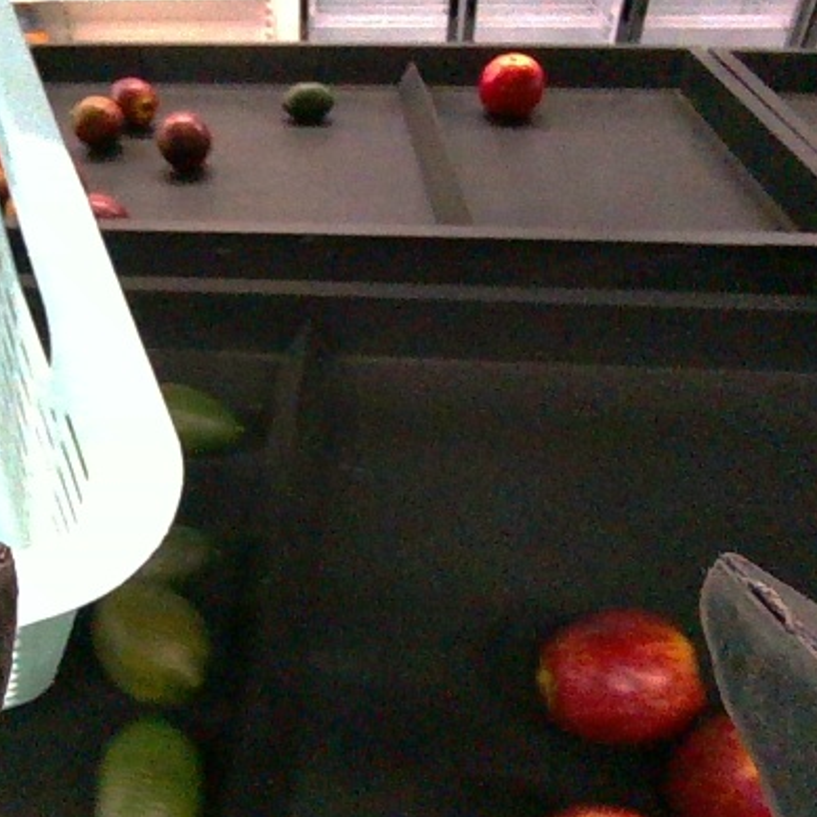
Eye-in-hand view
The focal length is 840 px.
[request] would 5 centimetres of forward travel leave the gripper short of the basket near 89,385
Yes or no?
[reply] Yes
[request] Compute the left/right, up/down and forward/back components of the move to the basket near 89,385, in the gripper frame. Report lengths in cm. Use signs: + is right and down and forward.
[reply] (-5.9, 3.4, 10.7)
